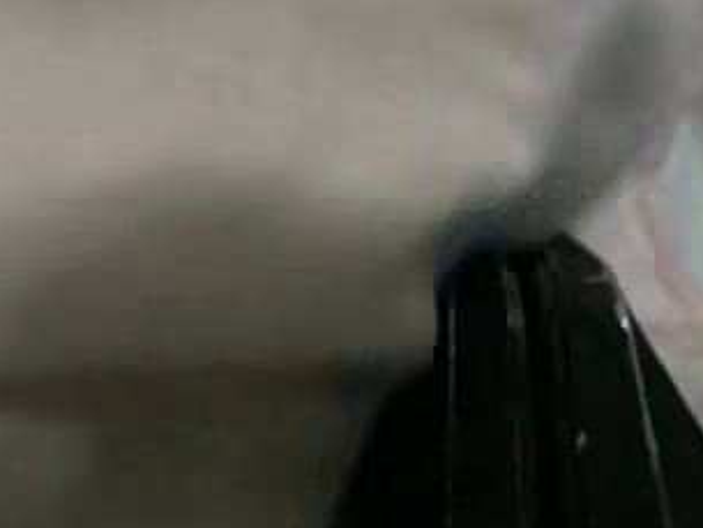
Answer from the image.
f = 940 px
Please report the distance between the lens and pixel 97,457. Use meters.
0.082 meters
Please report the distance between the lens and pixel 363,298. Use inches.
3.2 inches
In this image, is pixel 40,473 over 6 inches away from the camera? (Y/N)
N
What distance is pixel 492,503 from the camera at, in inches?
2.7 inches
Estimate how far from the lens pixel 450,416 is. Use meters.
0.071 meters
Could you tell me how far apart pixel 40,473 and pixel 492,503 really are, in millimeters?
37 millimeters
